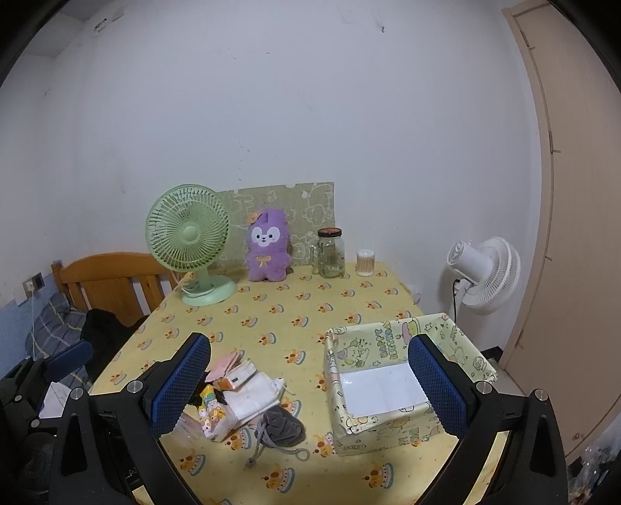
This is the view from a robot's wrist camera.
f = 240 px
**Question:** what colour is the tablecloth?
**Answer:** Yellow

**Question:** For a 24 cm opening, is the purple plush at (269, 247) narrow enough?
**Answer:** Yes.

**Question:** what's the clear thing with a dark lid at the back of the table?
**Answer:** A glass jar

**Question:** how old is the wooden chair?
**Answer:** Can't tell from the photo

